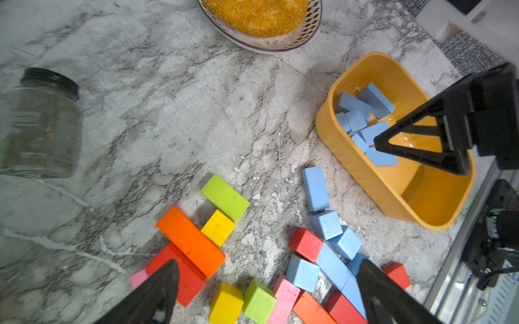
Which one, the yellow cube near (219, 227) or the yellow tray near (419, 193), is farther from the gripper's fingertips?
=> yellow tray
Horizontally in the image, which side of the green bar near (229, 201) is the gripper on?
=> right
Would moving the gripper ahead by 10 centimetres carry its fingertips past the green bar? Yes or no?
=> No
